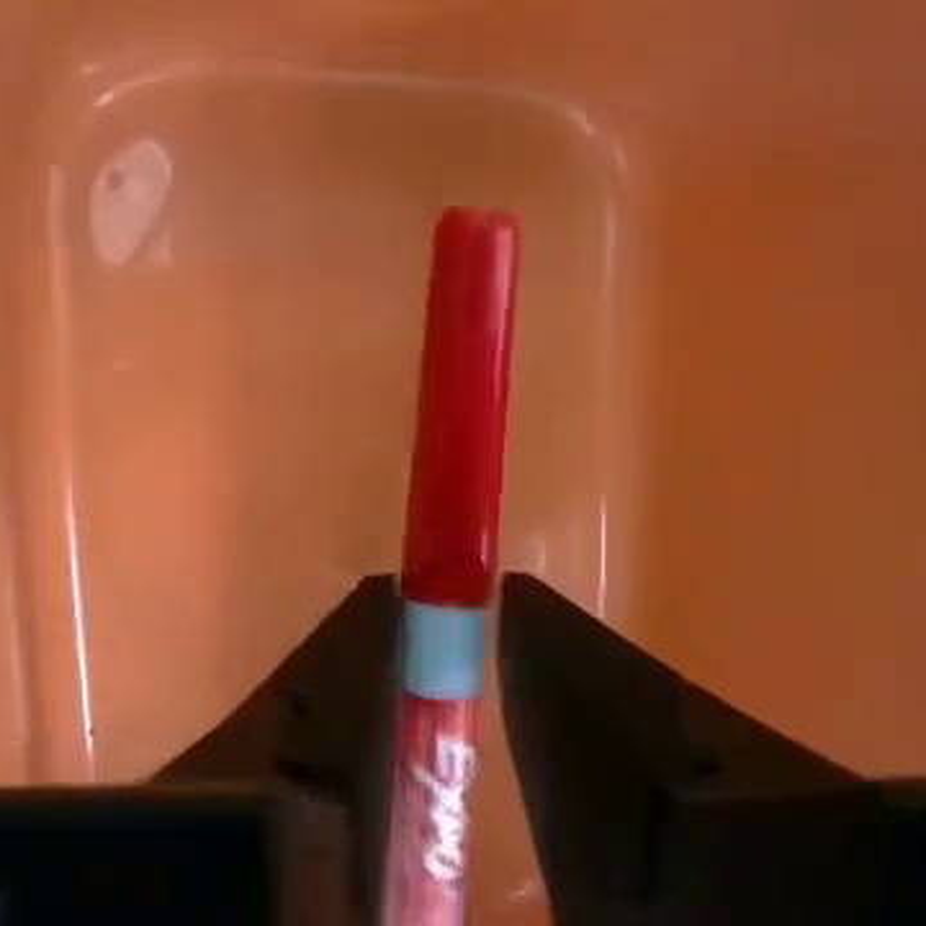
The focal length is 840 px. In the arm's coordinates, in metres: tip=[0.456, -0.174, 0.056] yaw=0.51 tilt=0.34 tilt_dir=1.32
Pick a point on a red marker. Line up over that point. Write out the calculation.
Red marker: pixel (448, 574)
Going straight down, the gripper lands at: (367, 531)
Error right in the picture ≈ -0.005 m, after correcting for the viewing angle (in raw pixels, the point is right of the landing spot)
Error up in the picture ≈ 0.007 m, after correcting for the viewing angle (in raw pixels, the point is below the landing spot)
Picture right, in the arm's axes = (cos(yaw), sin(yaw)) = (cos(0.51), sin(0.51)) = (0.873, 0.488)
Picture up, in the arm's axes = (-sin(yaw), cos(yaw)) = (-0.488, 0.873)
Move = error right × picture right + error up × picture up = -0.005 × (0.873, 0.488) + 0.007 × (-0.488, 0.873) = (-0.008, 0.004) m
Goal = tip + move = (0.456, -0.174) + (-0.008, 0.004) = (0.448, -0.170) m
Distance to move = √((-0.008)² + 0.004²) = 0.009 m
Lined up to begin with (within 0.02 m)? 0.009 < 0.02, so yes
